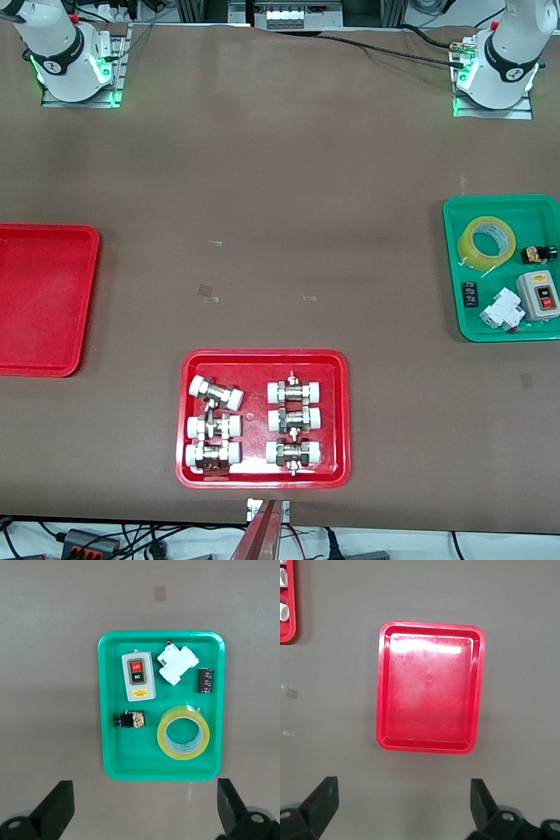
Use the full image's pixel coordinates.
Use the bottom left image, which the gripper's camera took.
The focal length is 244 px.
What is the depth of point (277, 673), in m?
0.531
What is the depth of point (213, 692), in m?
0.529
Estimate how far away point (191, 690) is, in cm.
54.3
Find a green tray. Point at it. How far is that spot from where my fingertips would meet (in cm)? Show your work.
Where the fingertips would meet: pixel (146, 783), depth ≈ 16.4 cm
Green tray: pixel (106, 728), depth ≈ 53.0 cm
Ahead = object depth − fingertip depth = 53.0 − 16.4 = 36.6 cm
Right of the fingertips ≈ -11.0 cm
Down from the fingertips ≈ 1.6 cm
Distance = √(ahead² + right² + down²) = √(36.6² + (-11.0)² + 1.6²) = 38.3 cm
